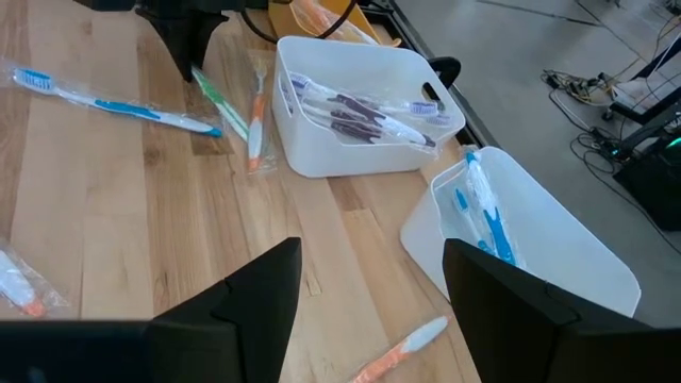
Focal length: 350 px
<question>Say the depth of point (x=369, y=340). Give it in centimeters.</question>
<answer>29.3</answer>
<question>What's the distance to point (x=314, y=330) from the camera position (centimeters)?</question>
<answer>28.4</answer>
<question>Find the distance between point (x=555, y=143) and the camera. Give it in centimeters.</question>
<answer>238.1</answer>
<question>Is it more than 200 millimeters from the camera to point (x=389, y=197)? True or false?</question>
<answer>true</answer>
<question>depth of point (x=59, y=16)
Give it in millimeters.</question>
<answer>388</answer>
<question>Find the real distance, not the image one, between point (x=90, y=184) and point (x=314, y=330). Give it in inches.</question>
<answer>8.9</answer>
